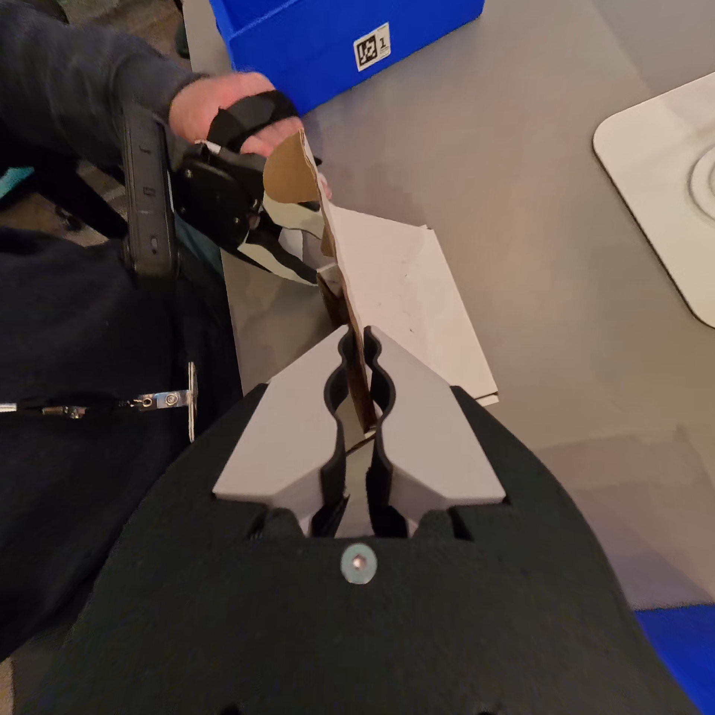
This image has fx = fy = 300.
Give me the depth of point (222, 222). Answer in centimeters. 24.4 cm
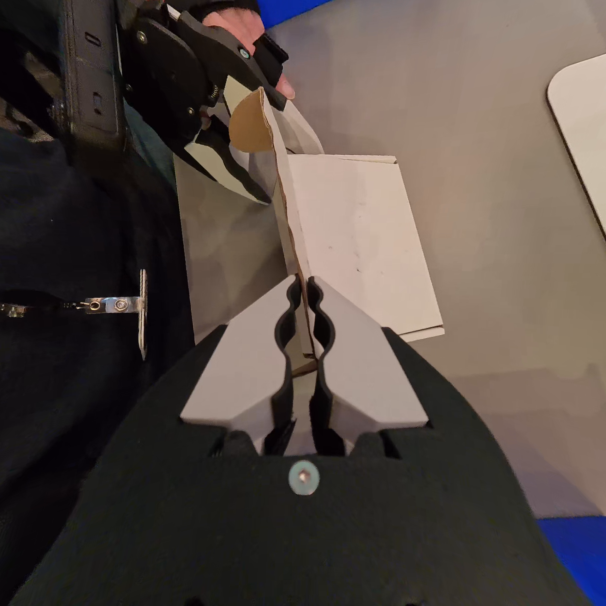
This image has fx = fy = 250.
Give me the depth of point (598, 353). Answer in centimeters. 22.5 cm
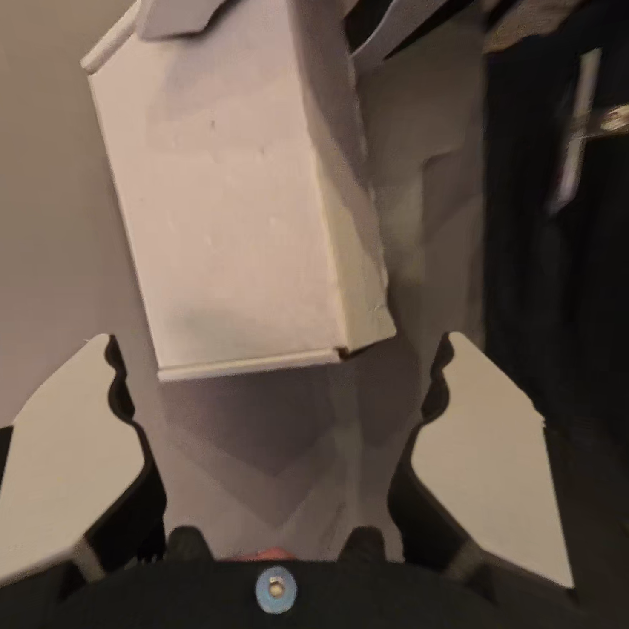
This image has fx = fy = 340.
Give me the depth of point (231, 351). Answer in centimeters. 14.5 cm
